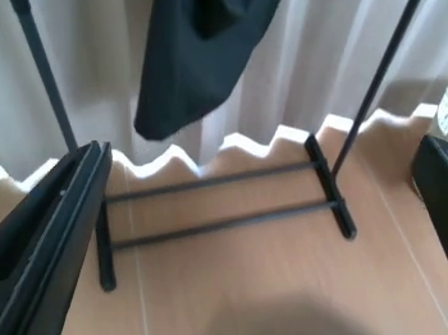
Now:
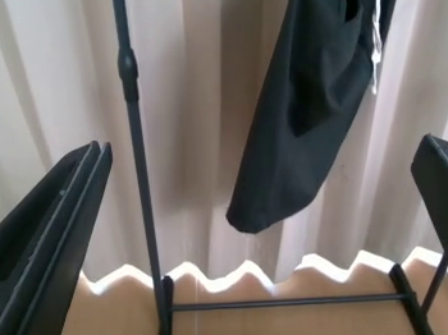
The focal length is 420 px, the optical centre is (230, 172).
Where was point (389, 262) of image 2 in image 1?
[305, 133]
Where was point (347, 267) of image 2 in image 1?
[267, 143]
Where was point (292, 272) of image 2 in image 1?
[216, 153]
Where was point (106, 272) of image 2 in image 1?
[32, 171]
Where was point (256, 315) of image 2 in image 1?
[185, 196]
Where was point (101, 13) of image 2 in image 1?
out of view
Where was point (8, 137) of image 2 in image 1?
out of view
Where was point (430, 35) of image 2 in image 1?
out of view
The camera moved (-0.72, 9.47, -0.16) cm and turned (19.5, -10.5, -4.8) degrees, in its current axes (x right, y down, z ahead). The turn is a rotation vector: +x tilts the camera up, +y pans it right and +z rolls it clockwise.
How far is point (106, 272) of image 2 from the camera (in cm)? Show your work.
Match in image 1: (32, 171)
Lens distortion: small
Corrected for the turn = (32, 171) rotated by (-19.5, 10.5, 4.8) degrees = (107, 301)
Parallax in y = 301 - 272 = 29 px
Pixels from centre = 301 - 172 = 129 px
Depth = (focal length * move down - pixels from centre * move ahead) / parallax = (420 * 9.47 - 129 * (-0.16)) / 29 = (3977.4 - (-20.64)) / 29 = 3998.04 / 29 = 137.9 cm
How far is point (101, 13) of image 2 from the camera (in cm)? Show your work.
Match in image 1: out of view, so can't triangulate
Depth by eye ≈ 88.3 cm
